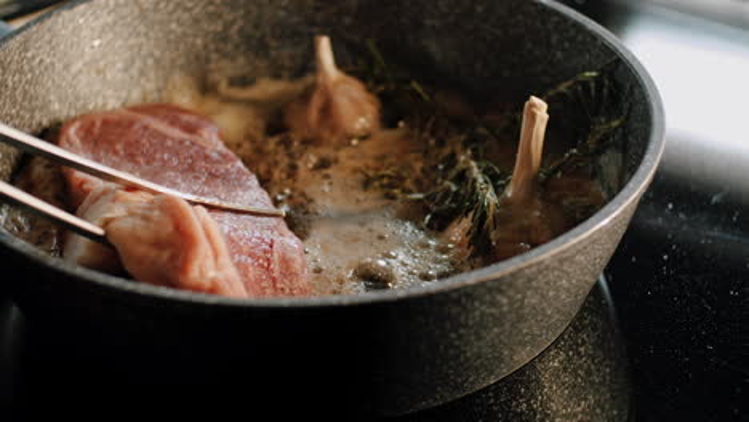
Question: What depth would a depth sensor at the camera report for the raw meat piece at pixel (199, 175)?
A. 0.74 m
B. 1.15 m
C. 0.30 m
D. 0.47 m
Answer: D

